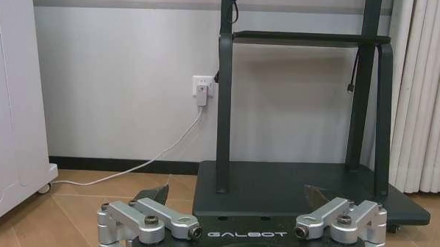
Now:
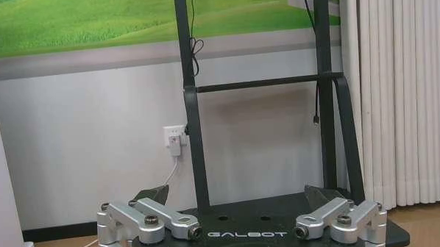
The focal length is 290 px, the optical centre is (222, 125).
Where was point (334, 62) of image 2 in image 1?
[380, 33]
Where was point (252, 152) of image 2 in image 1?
[277, 114]
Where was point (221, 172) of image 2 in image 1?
[244, 130]
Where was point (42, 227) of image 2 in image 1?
[65, 156]
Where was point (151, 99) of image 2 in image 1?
[184, 45]
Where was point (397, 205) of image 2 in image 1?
[420, 190]
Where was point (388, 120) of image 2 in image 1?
[428, 100]
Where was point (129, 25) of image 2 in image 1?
out of view
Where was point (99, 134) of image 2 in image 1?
[129, 74]
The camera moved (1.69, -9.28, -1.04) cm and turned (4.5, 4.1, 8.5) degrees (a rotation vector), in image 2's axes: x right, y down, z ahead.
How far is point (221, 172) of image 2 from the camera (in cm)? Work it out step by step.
In image 1: (244, 130)
Lens distortion: small
With the camera's turn undone = (244, 130) rotated by (-4.5, -4.1, -8.5) degrees = (226, 151)
Disparity in y = 151 - 172 = -21 px
Pixels from centre = 151 - 125 = 26 px
Depth = (focal length * move down - pixels from centre * move ahead) / disparity = (290 * (-9.28) - 26 * (-1.04)) / (-21) = (-2691.2 - (-27.04)) / (-21) = -2664.16 / (-21) = 126.9 cm
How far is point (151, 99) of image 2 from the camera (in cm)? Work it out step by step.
In image 1: (184, 45)
Lens distortion: small
With the camera's turn undone = (184, 45) rotated by (-4.5, -4.1, -8.5) degrees = (154, 76)
Disparity in y = 76 - 99 = -23 px
Pixels from centre = 76 - 125 = -49 px
Depth = (focal length * move down - pixels from centre * move ahead) / disparity = (290 * (-9.28) - (-49) * (-1.04)) / (-23) = (-2691.2 - 50.96) / (-23) = -2742.16 / (-23) = 119.2 cm
